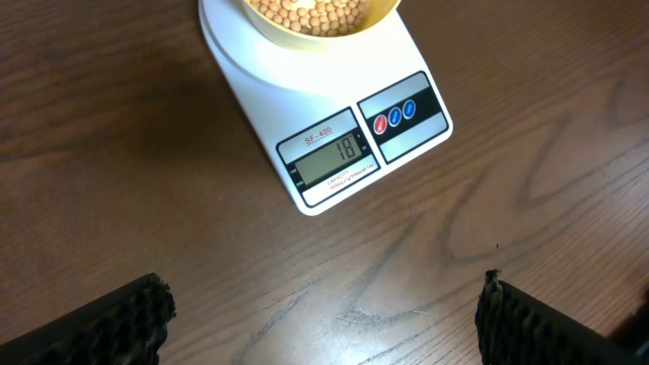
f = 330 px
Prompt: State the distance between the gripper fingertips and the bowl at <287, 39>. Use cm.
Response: 17

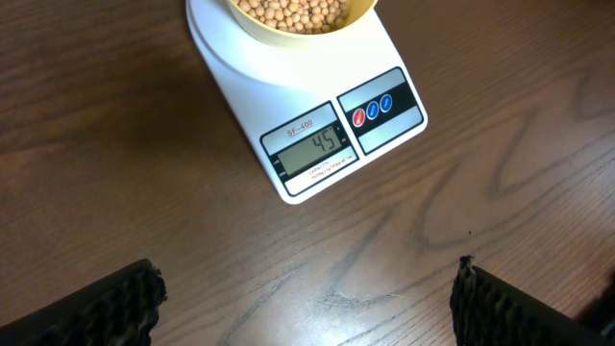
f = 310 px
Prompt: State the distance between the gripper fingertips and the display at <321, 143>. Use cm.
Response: 17

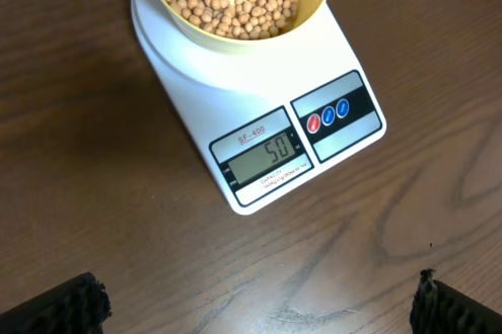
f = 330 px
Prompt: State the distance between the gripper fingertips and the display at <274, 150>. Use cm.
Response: 17

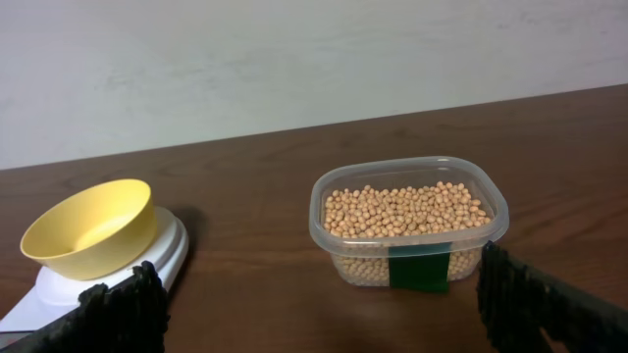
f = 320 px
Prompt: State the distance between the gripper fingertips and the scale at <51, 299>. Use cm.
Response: 33

